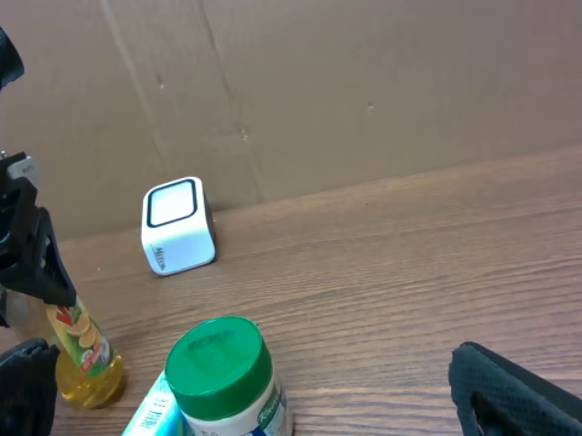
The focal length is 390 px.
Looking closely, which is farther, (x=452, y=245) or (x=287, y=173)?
(x=287, y=173)

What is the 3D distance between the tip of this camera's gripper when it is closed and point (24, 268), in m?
0.21

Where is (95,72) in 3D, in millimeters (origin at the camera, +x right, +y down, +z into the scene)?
(-304, -227, 585)

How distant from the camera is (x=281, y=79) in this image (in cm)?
56.5

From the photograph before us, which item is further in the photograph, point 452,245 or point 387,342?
point 452,245

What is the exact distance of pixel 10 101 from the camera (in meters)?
0.62

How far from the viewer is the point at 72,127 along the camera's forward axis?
63.5cm

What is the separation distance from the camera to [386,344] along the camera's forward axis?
33.1 centimetres

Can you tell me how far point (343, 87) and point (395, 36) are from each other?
91 millimetres

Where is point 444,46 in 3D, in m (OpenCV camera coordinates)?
(0.200, -0.225, 0.526)

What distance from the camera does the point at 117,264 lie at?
589 millimetres

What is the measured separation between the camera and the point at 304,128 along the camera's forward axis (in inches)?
23.50

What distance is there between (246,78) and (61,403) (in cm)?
46.2

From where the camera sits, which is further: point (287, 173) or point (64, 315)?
point (287, 173)

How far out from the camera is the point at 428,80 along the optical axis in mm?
548

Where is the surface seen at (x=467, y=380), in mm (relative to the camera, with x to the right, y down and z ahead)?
(39, 37, 91)

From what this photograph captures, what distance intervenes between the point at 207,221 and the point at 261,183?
6.16 inches

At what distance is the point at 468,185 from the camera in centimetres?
53.6

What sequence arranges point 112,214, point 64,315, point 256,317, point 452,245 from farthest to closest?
point 112,214, point 452,245, point 256,317, point 64,315

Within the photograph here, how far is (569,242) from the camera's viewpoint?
38.8 cm

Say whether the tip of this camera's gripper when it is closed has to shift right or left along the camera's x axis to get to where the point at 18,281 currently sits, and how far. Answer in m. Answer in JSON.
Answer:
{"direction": "left", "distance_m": 0.165}

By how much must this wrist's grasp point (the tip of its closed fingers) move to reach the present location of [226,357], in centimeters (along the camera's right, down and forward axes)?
(-3.4, 5.3, 14.9)

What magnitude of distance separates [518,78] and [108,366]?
0.59m

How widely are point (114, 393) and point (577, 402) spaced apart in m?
0.38

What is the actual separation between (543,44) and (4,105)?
0.81m

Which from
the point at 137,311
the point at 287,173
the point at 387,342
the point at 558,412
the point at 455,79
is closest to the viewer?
the point at 558,412

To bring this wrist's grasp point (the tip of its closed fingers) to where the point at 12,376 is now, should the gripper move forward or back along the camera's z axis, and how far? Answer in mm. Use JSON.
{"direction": "back", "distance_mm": 20}
